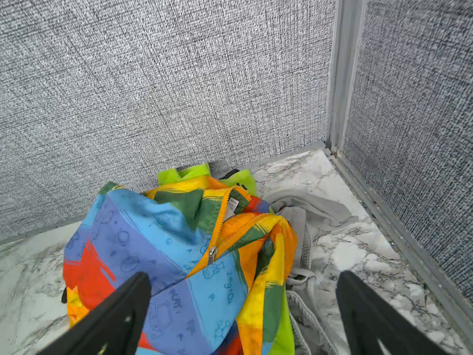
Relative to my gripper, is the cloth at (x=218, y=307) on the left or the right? left
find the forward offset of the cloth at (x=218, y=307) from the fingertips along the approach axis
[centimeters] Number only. 6.4
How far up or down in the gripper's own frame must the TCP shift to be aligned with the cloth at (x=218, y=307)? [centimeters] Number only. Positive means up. -12.6
